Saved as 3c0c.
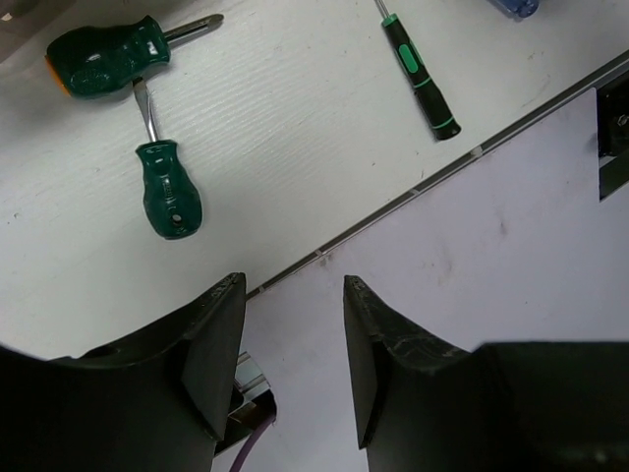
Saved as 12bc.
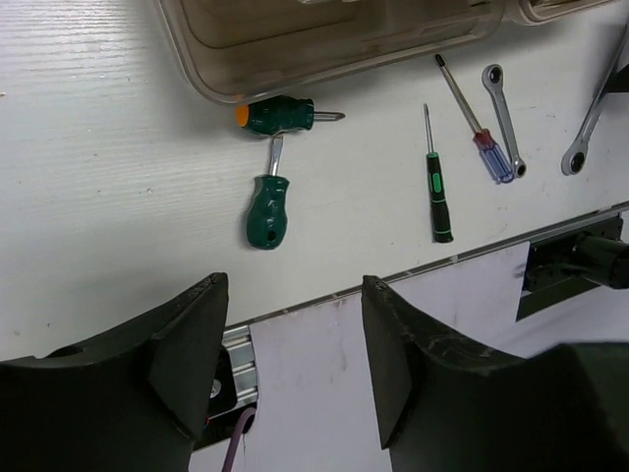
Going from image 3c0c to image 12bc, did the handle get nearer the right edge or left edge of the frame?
Right edge
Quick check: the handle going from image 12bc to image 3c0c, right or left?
Left
